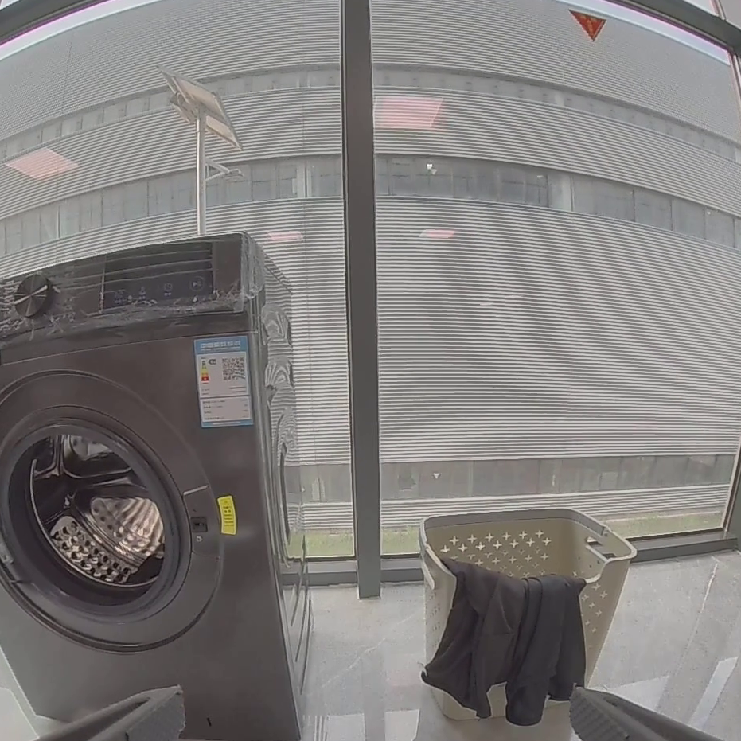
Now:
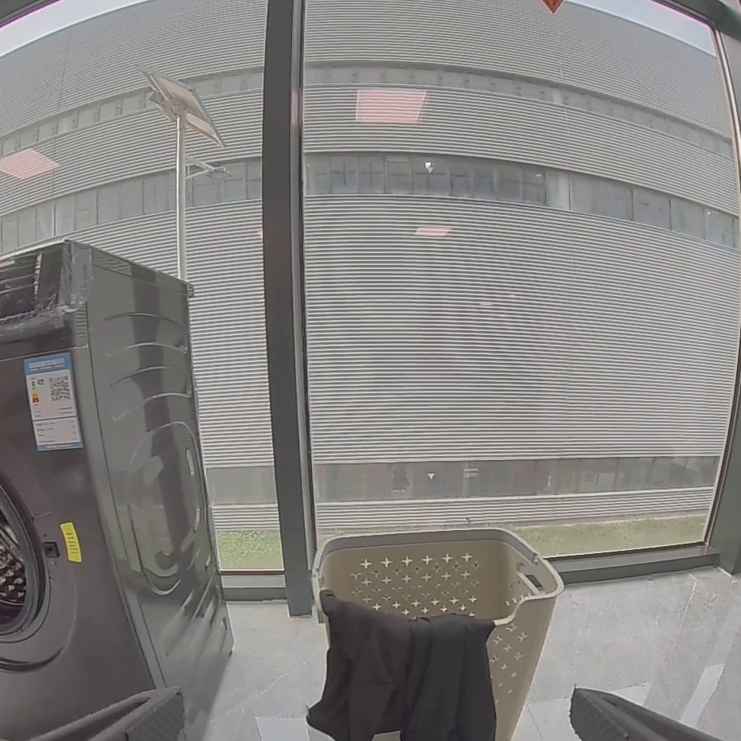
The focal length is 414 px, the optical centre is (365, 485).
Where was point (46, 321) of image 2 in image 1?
[226, 304]
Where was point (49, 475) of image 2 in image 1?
[209, 451]
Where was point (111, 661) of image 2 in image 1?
[246, 632]
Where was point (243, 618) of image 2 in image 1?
[318, 601]
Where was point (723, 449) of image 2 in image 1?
[736, 444]
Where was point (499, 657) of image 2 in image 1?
[585, 614]
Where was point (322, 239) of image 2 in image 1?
[395, 246]
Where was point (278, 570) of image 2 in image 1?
[345, 556]
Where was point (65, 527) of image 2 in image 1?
[223, 501]
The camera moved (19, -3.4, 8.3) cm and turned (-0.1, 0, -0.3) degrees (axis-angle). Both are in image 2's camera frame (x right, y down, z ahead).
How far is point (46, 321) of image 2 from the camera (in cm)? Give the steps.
In image 1: (226, 304)
Lens distortion: too large to triangulate
Depth by eye ≈ 37.1 cm
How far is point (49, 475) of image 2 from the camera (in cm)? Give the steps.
In image 1: (209, 451)
Lens distortion: too large to triangulate
Depth by eye ≈ 43.5 cm
